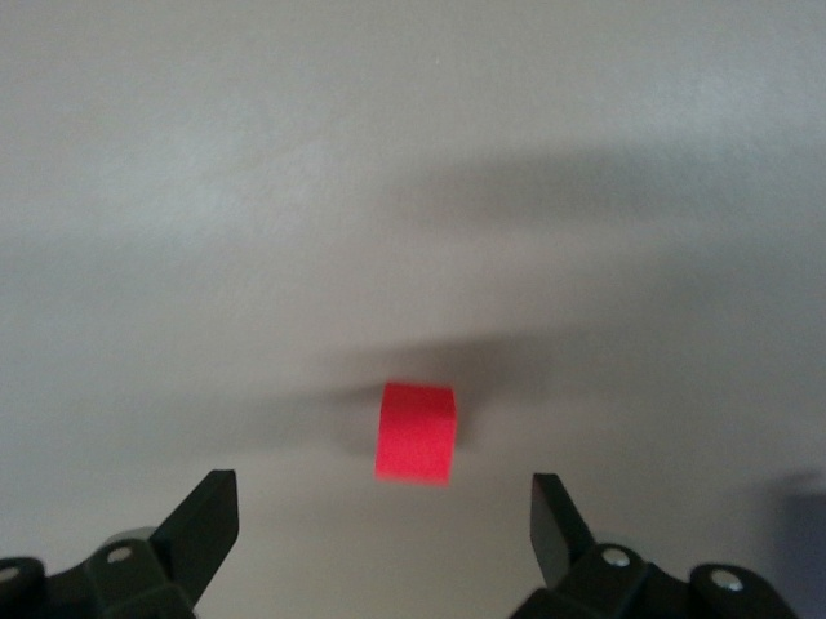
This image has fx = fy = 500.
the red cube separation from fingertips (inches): 2
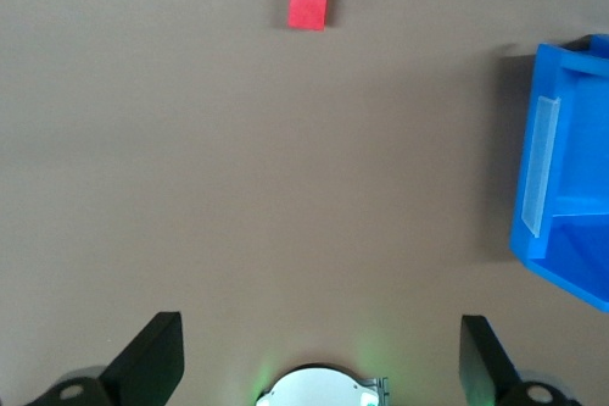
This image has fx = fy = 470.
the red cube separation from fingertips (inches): 14
